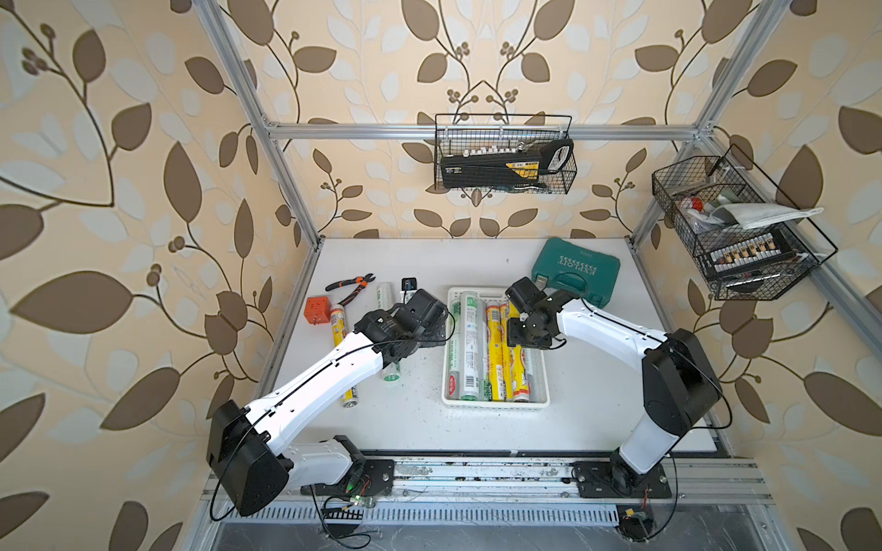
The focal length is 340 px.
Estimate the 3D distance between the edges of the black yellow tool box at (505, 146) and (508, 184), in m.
0.095
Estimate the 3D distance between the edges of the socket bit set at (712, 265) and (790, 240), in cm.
12.7
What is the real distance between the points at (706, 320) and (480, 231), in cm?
73.4
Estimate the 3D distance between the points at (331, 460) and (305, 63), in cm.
88.0
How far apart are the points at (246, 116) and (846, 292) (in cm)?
132.6
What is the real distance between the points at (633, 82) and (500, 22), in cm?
36.8
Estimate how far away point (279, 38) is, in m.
0.785
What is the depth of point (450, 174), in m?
0.857
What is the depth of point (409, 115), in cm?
91.3
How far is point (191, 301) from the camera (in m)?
0.709
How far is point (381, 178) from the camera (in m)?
1.067
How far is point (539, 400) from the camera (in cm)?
83.6
